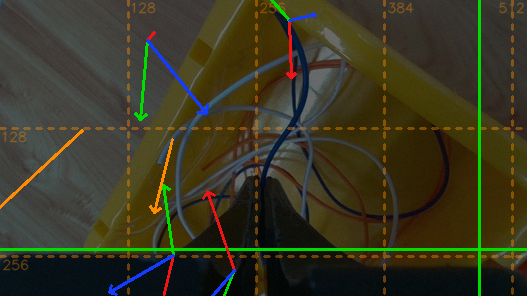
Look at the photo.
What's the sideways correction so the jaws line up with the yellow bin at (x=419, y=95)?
5 centimetres right, more or less.
